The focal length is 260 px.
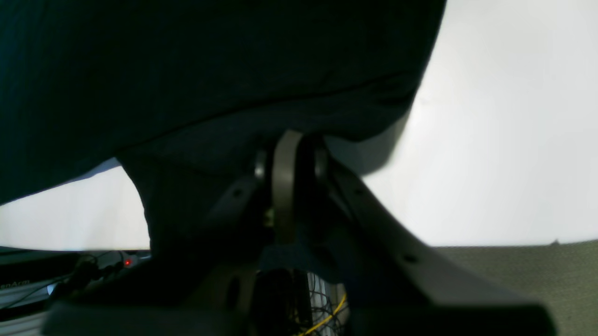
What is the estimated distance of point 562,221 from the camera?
0.13 metres

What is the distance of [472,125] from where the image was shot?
0.14 metres

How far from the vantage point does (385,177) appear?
0.523 ft

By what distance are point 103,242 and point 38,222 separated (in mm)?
120

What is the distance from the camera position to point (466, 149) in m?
0.14

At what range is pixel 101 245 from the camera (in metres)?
0.26

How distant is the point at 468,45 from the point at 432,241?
0.12 metres

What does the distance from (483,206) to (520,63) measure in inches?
3.17

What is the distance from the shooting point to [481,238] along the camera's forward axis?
14.0cm

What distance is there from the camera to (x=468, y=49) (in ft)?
0.48

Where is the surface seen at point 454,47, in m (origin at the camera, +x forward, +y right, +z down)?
(0.148, 0.090, -0.070)

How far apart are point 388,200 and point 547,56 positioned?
11.3cm

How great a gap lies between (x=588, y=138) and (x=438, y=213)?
0.08m

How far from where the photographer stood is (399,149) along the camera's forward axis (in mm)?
157

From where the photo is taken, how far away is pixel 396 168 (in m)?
0.16

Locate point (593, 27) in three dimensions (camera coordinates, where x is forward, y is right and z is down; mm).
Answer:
(128, 152, -73)

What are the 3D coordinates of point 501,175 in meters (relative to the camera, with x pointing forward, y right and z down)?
(0.138, 0.110, 0.004)

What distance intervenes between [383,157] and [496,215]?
0.07m
